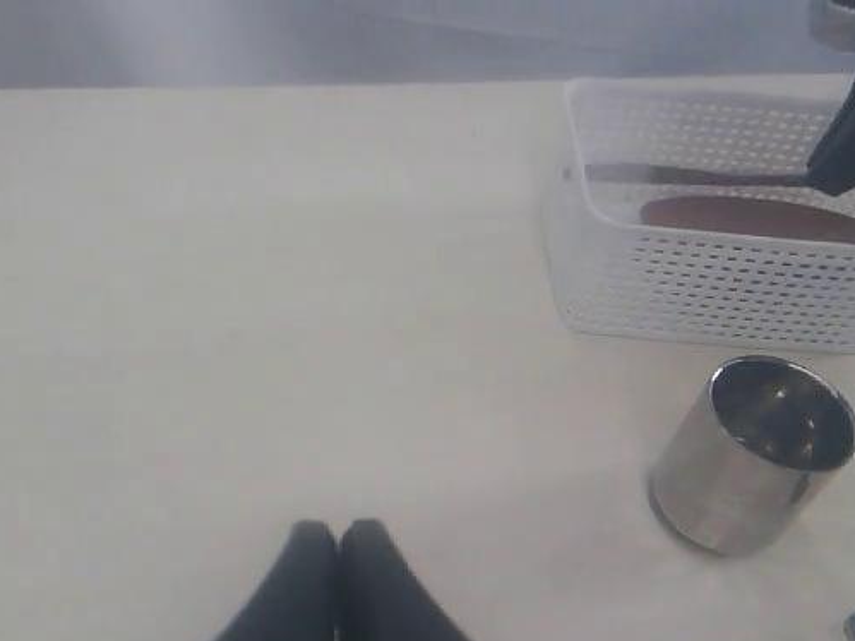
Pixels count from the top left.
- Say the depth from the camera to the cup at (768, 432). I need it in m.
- 0.414 m.
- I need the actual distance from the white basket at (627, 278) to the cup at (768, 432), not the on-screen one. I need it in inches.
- 4.3 in.
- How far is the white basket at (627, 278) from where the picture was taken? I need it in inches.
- 18.3 in.
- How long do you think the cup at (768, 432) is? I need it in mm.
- 96 mm.
